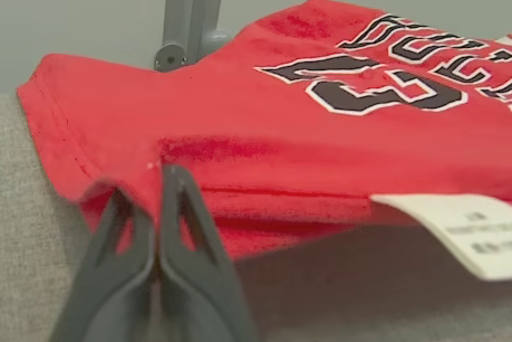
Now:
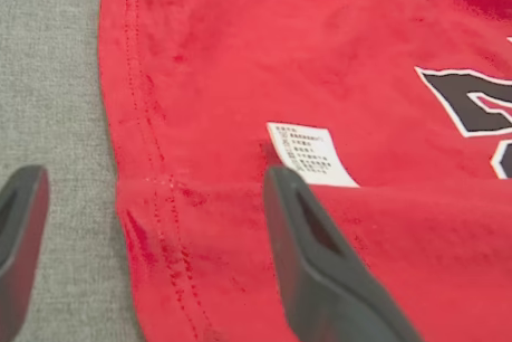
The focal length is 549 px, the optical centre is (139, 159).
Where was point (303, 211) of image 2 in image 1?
on the gripper
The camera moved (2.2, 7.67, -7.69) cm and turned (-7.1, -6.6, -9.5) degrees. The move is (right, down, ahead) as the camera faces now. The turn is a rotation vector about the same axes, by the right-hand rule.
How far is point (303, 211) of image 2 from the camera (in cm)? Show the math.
In image 1: it moves with the camera, so can't triangulate
Depth by eye ≈ 9.6 cm
